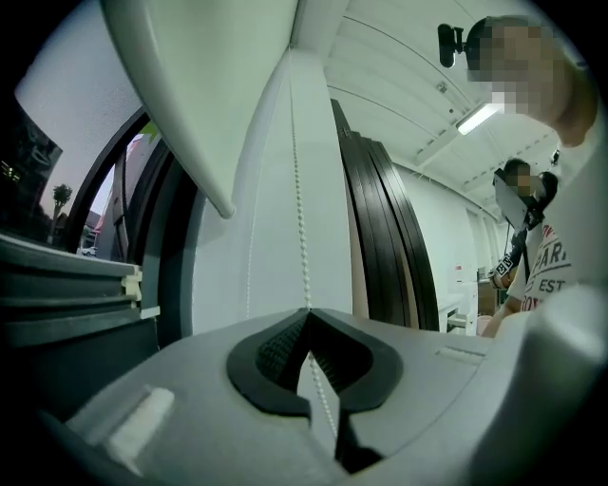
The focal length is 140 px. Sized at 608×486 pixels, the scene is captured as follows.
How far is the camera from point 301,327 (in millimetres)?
92

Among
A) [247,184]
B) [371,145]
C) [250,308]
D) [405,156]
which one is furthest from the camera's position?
[405,156]

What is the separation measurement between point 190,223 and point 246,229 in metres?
0.082

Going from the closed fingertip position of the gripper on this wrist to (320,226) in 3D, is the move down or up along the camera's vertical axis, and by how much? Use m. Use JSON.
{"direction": "up", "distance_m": 0.079}

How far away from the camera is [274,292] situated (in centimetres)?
19.6

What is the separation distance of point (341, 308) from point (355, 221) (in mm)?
191

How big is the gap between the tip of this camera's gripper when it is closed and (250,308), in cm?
12.1

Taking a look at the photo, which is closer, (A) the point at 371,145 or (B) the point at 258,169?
(B) the point at 258,169

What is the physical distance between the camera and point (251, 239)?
8.12 inches

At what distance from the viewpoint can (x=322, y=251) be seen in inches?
8.82

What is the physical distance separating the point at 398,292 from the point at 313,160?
0.477 metres

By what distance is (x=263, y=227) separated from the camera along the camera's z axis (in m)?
0.214

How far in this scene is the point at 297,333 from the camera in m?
0.087

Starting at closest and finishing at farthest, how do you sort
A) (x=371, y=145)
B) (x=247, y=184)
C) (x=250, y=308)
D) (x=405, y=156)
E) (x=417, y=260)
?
(x=250, y=308), (x=247, y=184), (x=417, y=260), (x=371, y=145), (x=405, y=156)

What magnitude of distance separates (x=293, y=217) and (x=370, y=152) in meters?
0.586

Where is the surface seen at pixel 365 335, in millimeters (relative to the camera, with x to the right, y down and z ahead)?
(31, 50, 65)

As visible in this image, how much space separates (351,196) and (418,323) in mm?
532

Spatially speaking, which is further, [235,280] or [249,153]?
[249,153]

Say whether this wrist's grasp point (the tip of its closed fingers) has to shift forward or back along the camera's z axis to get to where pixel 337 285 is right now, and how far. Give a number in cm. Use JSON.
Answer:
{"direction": "forward", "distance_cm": 10.6}

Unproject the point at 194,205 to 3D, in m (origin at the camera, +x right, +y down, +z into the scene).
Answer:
(-0.162, -0.053, 0.174)

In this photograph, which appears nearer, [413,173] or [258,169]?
[258,169]

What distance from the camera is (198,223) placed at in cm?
18.7

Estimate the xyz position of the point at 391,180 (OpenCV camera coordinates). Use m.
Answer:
(0.373, -0.265, 0.542)

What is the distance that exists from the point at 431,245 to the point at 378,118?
6.523 feet

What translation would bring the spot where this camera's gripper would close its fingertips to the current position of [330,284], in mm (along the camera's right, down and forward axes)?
(29, 12, 104)

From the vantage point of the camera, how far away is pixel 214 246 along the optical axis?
192mm

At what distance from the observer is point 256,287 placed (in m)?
0.193
